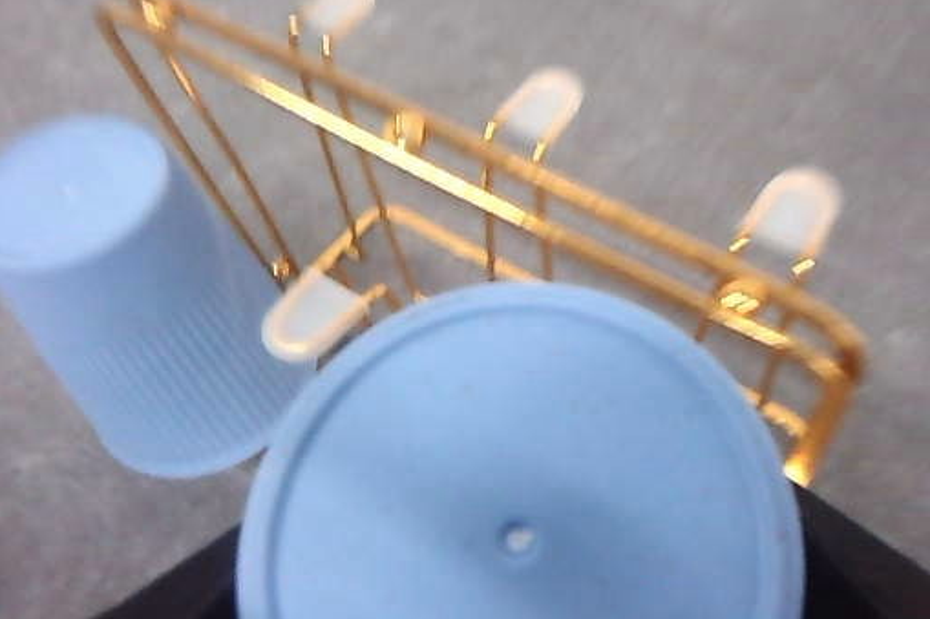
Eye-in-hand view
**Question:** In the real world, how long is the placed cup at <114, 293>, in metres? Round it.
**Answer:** My estimate is 0.13 m.

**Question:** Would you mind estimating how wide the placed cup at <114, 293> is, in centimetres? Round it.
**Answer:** Somewhere near 7 cm.

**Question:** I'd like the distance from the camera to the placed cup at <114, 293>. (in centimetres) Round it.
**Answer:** Roughly 22 cm.

